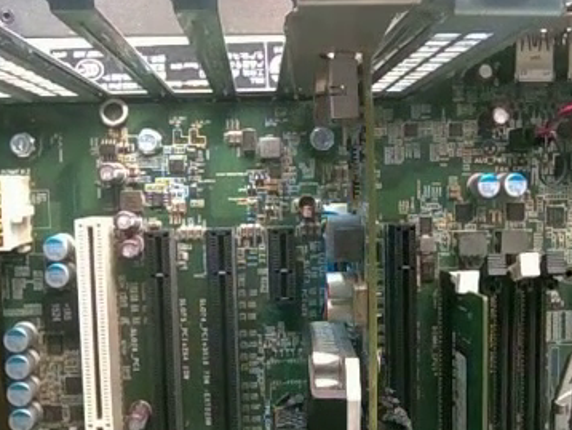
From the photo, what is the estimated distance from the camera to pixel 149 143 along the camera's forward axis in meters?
0.213

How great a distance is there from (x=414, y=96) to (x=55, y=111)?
122mm

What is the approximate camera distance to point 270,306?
218mm

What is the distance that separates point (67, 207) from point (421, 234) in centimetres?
12.1

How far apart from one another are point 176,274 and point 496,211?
113 millimetres

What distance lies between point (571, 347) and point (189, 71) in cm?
16.7

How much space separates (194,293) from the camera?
0.711 ft

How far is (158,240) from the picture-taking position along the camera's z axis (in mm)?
210

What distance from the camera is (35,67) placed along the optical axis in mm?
154

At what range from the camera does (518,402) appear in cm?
22.1

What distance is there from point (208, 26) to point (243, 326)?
12.3 cm

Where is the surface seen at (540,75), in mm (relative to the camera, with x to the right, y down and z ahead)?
(83, -45, 203)

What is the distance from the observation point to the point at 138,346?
216mm

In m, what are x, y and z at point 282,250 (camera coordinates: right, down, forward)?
(-0.001, 0.012, 0.212)

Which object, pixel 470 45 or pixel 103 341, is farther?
pixel 103 341

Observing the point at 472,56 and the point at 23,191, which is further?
the point at 23,191

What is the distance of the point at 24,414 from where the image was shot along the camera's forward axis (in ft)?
0.682

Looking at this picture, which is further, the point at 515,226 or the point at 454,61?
the point at 515,226

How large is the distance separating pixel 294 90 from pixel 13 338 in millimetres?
123

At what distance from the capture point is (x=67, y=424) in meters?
0.216

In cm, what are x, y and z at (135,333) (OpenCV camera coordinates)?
(-5.2, 4.1, 21.6)
